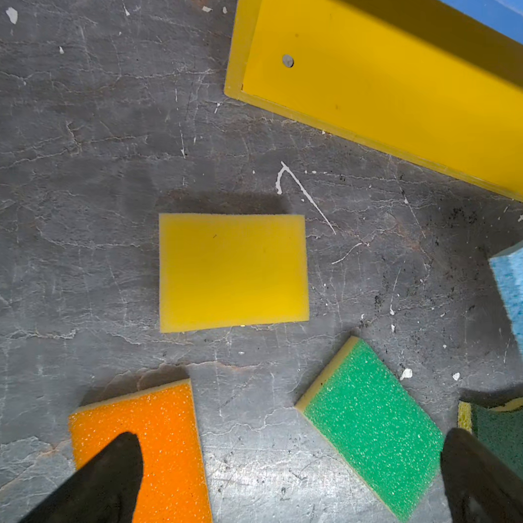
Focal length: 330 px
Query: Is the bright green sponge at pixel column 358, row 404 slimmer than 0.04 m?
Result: no
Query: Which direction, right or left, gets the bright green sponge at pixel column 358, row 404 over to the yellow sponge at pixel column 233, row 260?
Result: left
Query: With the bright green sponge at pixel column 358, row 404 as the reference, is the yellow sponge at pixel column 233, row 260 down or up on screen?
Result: up
